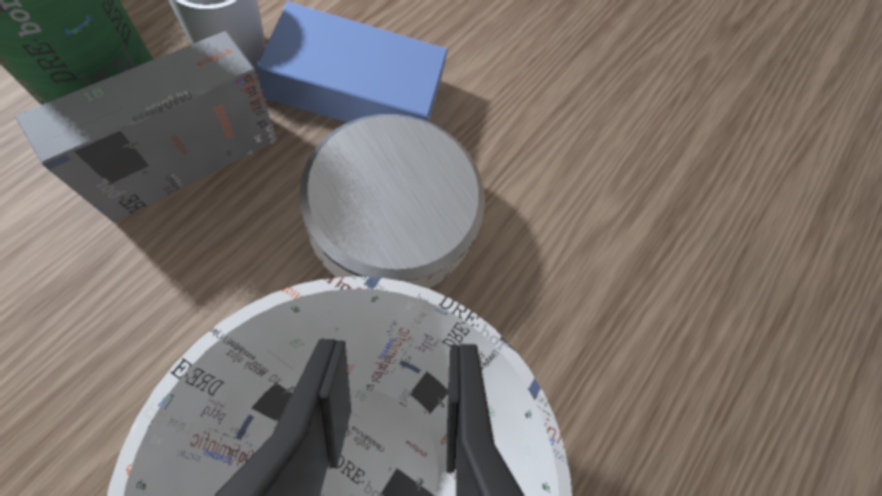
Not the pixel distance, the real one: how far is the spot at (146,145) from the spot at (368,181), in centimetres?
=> 9.3 cm
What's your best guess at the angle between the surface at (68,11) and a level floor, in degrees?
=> 90 degrees
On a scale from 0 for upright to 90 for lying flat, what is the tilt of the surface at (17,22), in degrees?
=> 0 degrees
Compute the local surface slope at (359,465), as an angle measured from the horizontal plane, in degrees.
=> 0 degrees
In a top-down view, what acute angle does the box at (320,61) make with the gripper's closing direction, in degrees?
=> 11 degrees
